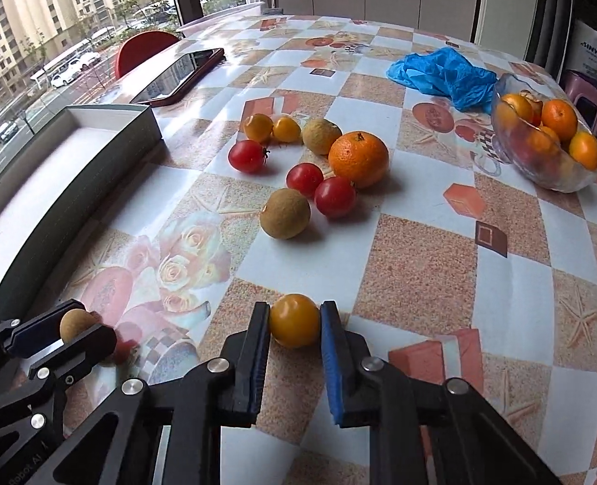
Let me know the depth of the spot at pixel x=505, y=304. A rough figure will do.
Its depth is about 5 inches.
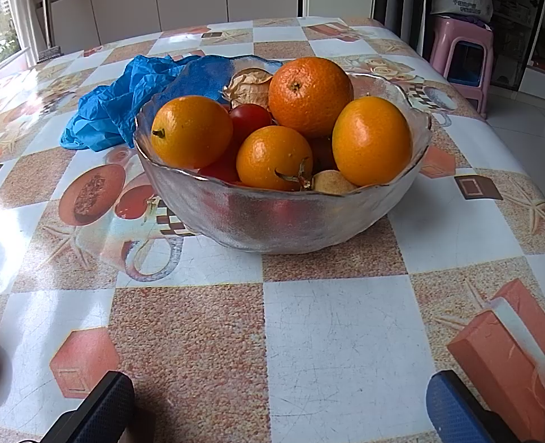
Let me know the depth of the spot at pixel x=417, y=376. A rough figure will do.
Its depth is about 4 inches.
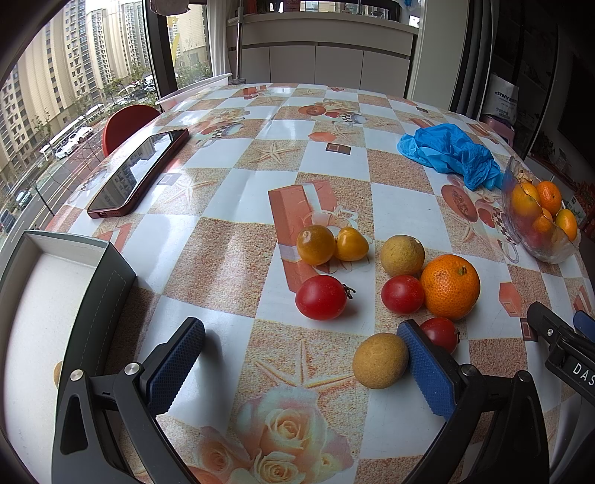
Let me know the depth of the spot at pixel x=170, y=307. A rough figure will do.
Its depth is about 5 inches.
